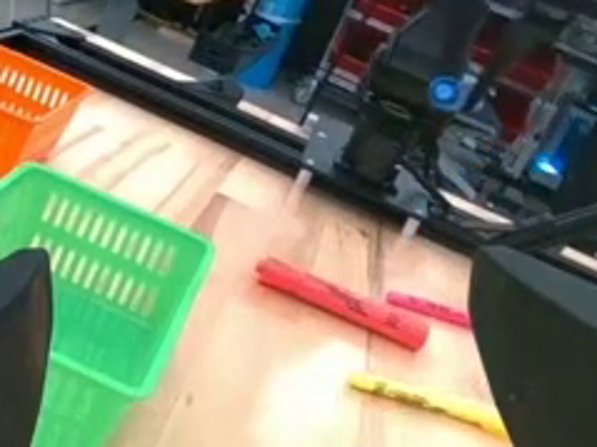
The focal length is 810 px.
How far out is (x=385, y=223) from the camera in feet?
2.538

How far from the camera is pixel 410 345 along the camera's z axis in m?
0.564

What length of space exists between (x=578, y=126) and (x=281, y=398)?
4588 millimetres

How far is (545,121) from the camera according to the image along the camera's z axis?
187.38 inches

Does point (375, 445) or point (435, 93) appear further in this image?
point (435, 93)

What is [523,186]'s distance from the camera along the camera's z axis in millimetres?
4767

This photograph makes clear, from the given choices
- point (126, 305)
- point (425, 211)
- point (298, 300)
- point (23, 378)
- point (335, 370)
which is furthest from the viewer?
point (425, 211)

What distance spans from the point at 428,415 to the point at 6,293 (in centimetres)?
44.2

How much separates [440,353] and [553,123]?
4.406 meters

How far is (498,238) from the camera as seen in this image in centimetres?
78.5

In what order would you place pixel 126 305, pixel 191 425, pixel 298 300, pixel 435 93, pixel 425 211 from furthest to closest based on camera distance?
pixel 425 211 > pixel 435 93 > pixel 298 300 > pixel 126 305 > pixel 191 425

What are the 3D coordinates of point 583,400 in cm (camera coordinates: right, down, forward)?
(2.8, 1.8, 8.8)

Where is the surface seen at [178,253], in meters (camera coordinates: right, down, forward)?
(-0.065, 0.016, 0.432)

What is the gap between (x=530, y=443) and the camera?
3.90 inches

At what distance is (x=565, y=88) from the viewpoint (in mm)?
4687

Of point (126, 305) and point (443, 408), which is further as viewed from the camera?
point (443, 408)

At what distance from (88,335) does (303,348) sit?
5.69 inches

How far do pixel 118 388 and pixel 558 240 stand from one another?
0.573 m

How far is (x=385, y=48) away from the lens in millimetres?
727

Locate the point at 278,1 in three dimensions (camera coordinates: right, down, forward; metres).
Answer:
(-0.126, -1.349, 4.835)

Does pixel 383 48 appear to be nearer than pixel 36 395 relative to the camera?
No

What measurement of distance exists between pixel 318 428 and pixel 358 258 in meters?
0.245

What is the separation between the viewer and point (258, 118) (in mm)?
838
